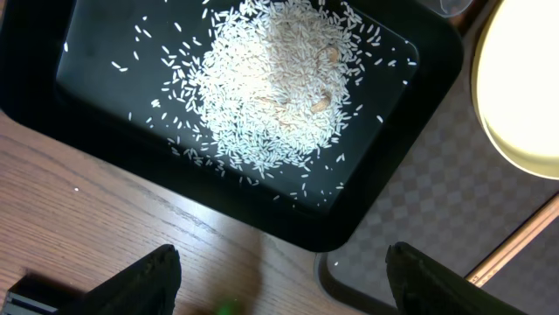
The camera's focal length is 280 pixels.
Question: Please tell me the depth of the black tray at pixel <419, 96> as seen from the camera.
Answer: It's roughly 217 millimeters from the lens.

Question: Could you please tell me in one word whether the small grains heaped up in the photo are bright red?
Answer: White

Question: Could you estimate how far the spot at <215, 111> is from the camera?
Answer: Estimated at 228 millimeters.

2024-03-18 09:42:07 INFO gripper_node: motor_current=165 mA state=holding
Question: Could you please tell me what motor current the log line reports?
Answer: 165 mA

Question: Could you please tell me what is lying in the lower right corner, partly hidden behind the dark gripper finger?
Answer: It is a thin, light brown stick that looks like wood.

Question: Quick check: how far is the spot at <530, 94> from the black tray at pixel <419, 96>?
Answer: That's roughly 98 millimeters.

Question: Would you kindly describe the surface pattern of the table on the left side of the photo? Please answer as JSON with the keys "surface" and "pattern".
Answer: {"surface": "table", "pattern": "wood grain"}

